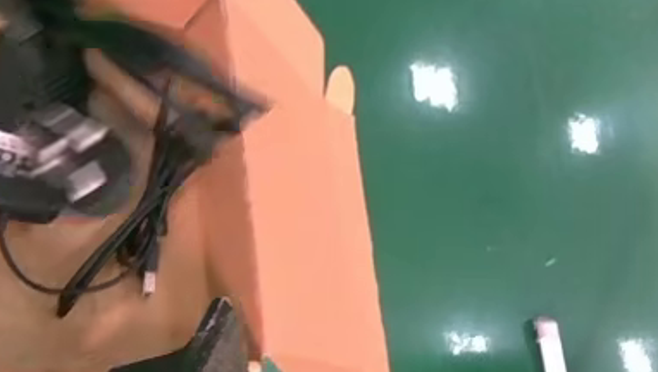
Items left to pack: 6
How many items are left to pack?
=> 6 items
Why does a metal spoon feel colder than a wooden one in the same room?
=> Metal conducts heat away from your hand faster than wood does.
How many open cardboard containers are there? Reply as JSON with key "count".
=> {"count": 1}
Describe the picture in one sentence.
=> An open cardboard box holding black cables and other dark items sits on a shiny green surface, with a small white object lying to its right.
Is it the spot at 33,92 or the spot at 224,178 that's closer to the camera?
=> spot at 33,92
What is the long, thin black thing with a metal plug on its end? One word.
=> Cable
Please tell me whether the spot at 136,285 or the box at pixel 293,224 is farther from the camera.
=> box at pixel 293,224
